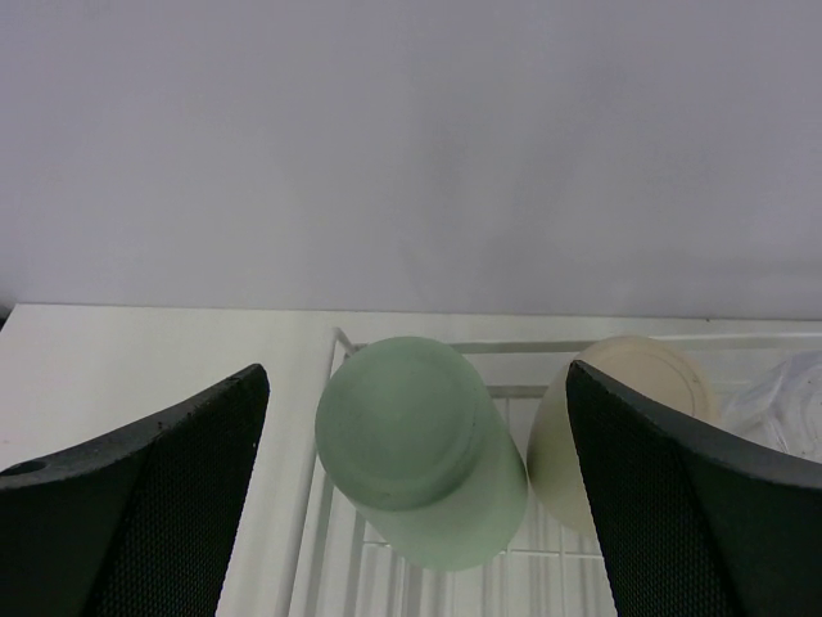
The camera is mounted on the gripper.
If I want to set a napkin beside the mint green cup at [415, 444] on the side facing the beige cup at [646, 365], which side of the mint green cup at [415, 444] is that in the image, left or right? Answer in JSON.
Answer: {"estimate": "right"}
If a sheet slid horizontally across the camera's lens and covered the mint green cup at [415, 444] before the beige cup at [646, 365], which side did it come in from, right or left? Answer in JSON.
Answer: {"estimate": "left"}
